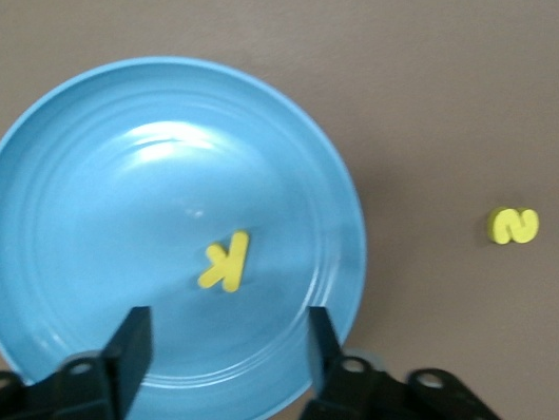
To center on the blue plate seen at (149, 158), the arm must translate left.
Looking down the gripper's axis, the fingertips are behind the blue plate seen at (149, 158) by 5.9 centimetres.
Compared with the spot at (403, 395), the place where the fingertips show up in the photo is higher.
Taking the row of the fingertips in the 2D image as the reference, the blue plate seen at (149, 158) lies above it.
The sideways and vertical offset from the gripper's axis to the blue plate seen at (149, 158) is 4.6 centimetres left and 6.4 centimetres up.
